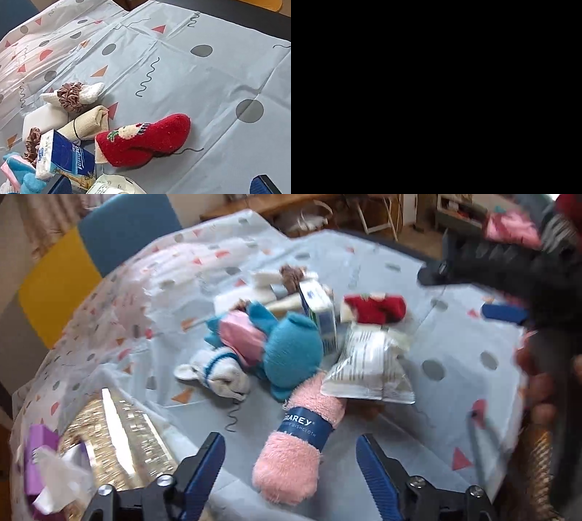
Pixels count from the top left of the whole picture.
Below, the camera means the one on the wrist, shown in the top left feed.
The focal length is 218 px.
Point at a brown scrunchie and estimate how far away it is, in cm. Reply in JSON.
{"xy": [71, 94], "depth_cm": 28.5}
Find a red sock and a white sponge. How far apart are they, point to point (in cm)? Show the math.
Red sock: pixel (144, 137), depth ~ 21.3 cm
White sponge: pixel (41, 118), depth ~ 32.6 cm
Difference in the image plane ~ 18.3 cm
Depth difference = 32.6 - 21.3 = 11.3 cm
Distance = sqrt(difference in the image plane**2 + depth difference**2) = sqrt(18.3**2 + 11.3**2) = 21.5 cm
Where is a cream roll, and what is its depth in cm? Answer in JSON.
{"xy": [87, 126], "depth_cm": 26.1}
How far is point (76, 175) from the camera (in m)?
0.216
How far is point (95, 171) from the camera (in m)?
0.252
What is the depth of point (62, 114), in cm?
32.2
